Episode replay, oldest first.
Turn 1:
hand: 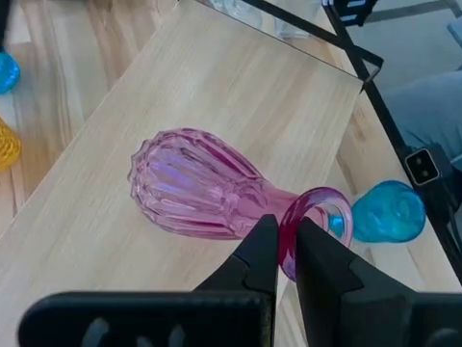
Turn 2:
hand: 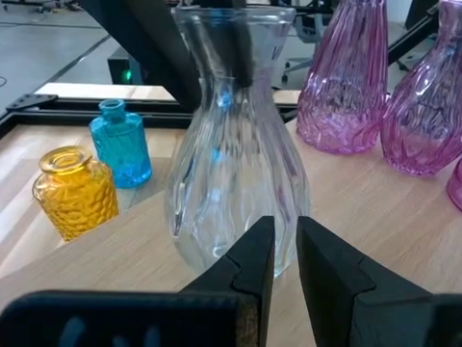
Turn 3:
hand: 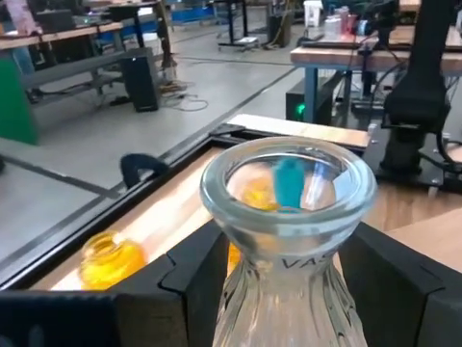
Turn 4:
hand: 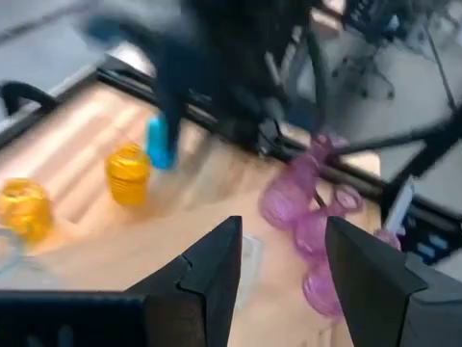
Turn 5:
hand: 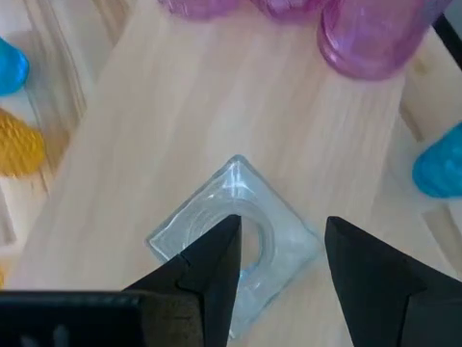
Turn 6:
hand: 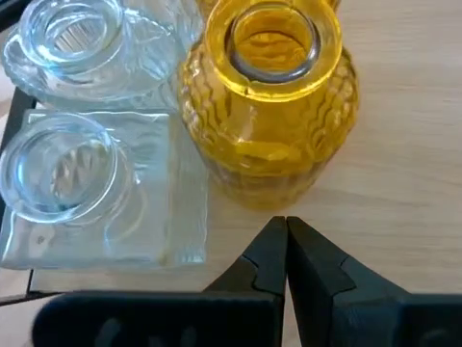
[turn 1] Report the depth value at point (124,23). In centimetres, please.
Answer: roughly 47.2 cm
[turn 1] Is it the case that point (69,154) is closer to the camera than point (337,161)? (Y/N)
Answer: Y
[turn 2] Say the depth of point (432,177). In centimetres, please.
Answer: roughly 21.0 cm
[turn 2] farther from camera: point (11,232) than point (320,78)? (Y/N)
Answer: Y
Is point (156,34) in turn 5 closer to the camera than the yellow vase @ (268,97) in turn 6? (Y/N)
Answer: N
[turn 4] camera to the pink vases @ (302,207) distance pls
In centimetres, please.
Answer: roughly 39.8 cm
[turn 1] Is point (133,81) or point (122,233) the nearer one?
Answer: point (122,233)
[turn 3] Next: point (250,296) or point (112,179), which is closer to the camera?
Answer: point (250,296)
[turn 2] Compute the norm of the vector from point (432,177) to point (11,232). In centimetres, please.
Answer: roughly 42.7 cm
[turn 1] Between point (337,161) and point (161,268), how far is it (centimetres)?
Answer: roughly 29.4 cm
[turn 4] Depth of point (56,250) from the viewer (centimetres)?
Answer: roughly 33.5 cm
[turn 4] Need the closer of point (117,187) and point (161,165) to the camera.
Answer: point (117,187)
